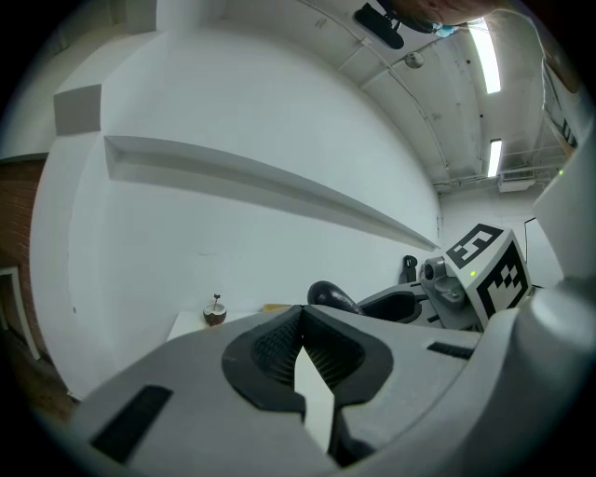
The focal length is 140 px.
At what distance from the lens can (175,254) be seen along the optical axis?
0.538 meters

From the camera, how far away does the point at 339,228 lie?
1062 mm

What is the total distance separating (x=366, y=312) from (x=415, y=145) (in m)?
3.333

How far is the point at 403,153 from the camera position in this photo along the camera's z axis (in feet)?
5.481

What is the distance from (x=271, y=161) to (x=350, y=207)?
72.8 cm

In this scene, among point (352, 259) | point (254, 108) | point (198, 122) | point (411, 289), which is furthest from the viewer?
point (352, 259)

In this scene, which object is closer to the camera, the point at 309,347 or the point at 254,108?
the point at 309,347

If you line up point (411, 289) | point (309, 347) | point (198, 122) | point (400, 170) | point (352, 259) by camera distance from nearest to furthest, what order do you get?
point (309, 347) < point (411, 289) < point (198, 122) < point (352, 259) < point (400, 170)

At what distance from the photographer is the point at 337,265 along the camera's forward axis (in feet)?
3.413

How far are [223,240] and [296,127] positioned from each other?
77.2cm

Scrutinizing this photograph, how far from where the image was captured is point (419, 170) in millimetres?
2096

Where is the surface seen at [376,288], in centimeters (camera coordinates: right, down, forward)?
(81.6, 55.2, 133.5)

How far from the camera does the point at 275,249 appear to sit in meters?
0.791

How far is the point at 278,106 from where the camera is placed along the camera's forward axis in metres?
0.664

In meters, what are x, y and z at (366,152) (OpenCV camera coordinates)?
(0.598, -0.755, 1.082)

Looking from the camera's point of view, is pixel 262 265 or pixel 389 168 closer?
pixel 262 265

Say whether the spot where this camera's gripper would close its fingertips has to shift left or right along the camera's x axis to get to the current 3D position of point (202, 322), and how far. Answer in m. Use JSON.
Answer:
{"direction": "left", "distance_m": 0.433}

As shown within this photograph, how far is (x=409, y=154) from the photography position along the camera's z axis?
6.062 ft

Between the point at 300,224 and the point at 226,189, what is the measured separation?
47.3 centimetres

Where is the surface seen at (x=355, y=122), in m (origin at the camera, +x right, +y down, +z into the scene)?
(0.518, -1.064, 1.049)

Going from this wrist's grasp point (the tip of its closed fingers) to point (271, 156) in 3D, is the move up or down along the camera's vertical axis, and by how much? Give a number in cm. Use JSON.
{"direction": "up", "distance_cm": 45.4}

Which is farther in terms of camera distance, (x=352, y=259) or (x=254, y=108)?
(x=352, y=259)

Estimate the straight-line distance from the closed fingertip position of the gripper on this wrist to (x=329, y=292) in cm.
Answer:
3.6

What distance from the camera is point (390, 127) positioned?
1.543 m

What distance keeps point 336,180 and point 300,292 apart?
756 millimetres

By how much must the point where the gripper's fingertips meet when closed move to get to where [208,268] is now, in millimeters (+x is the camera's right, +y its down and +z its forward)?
(-458, 106, 502)

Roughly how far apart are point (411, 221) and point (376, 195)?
3.059 ft
